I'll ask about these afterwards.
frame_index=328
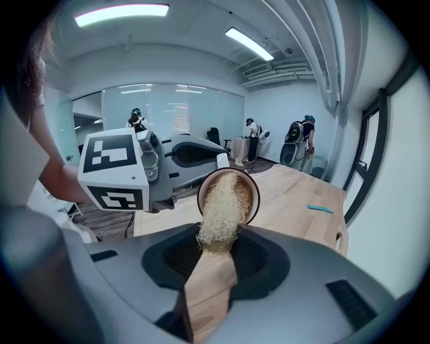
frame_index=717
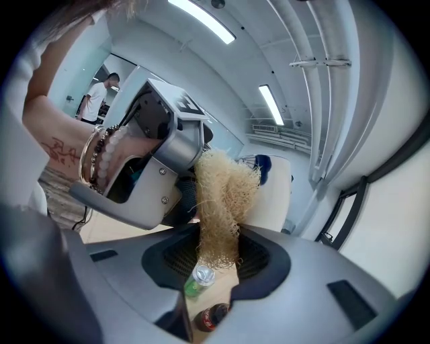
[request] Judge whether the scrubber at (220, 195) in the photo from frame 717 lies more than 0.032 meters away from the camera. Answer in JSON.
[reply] {"answer": true}
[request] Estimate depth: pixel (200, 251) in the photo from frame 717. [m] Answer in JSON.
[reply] {"answer_m": 0.07}
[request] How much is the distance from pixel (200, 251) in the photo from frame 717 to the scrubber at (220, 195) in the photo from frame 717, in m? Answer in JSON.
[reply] {"answer_m": 0.05}
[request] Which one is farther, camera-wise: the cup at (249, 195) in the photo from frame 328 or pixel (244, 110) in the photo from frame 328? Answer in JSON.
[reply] {"answer": "pixel (244, 110) in the photo from frame 328"}
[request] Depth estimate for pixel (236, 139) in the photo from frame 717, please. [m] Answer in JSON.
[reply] {"answer_m": 3.81}
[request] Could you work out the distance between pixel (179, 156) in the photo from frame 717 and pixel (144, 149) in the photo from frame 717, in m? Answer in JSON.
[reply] {"answer_m": 0.04}
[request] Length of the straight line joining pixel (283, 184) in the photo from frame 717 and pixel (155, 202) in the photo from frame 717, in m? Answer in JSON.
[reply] {"answer_m": 0.13}
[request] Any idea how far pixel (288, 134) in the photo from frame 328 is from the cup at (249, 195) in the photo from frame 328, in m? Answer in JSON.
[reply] {"answer_m": 2.16}
